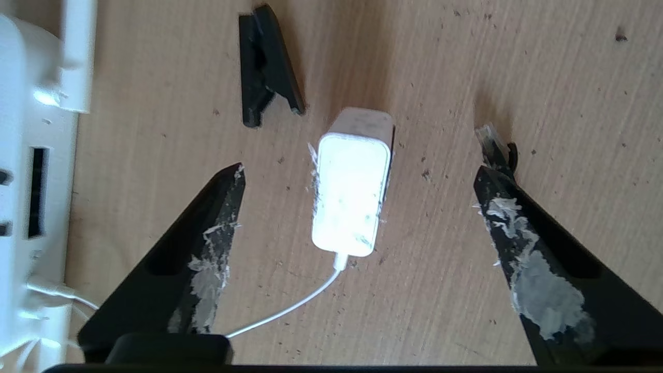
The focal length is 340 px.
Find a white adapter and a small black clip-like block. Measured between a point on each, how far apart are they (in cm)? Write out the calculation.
White adapter: at (355, 144), depth ≈ 12.3 cm
Small black clip-like block: at (268, 75), depth ≈ 17.0 cm
Difference across the image ≈ 5.8 cm
Depth difference = 17.0 - 12.3 = 4.7 cm
Total distance = sqrt(difference across the image^2 + depth difference^2) = sqrt(5.8^2 + 4.7^2) = 7.5 cm
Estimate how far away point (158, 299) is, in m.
0.07
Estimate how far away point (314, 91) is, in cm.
18.5
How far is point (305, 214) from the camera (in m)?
0.20
